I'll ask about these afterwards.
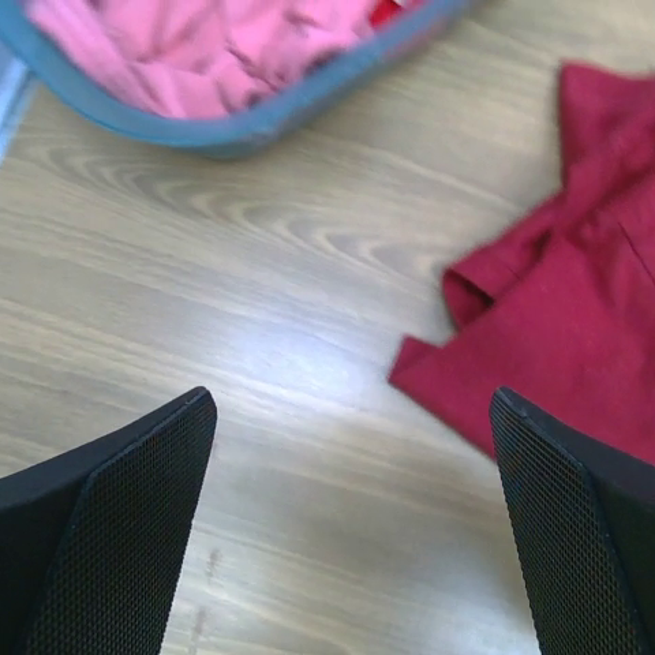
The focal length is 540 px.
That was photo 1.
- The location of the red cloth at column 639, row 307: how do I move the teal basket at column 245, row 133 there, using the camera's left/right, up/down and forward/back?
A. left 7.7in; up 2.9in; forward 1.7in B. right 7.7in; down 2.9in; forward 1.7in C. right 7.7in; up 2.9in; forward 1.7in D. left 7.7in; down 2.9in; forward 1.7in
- B.
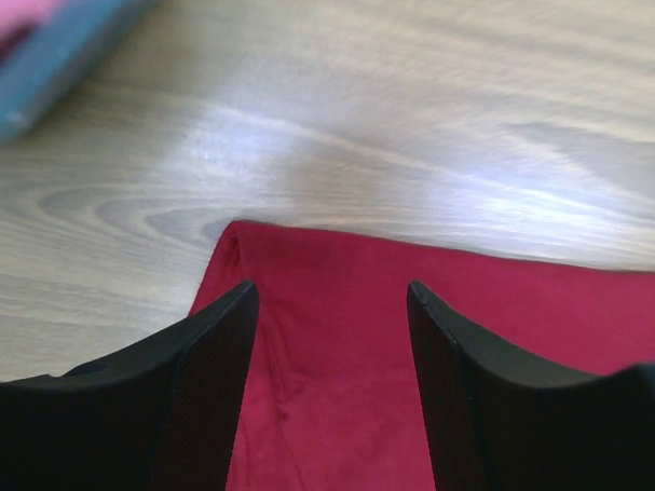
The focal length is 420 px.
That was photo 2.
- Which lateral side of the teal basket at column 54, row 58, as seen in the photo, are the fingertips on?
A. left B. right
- B.
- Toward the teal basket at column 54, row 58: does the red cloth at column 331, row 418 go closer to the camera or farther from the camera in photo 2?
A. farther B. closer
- B.
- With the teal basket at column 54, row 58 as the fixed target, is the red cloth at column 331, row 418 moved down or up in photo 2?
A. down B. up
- B.
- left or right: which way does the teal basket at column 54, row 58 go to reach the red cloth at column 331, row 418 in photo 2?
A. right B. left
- A.
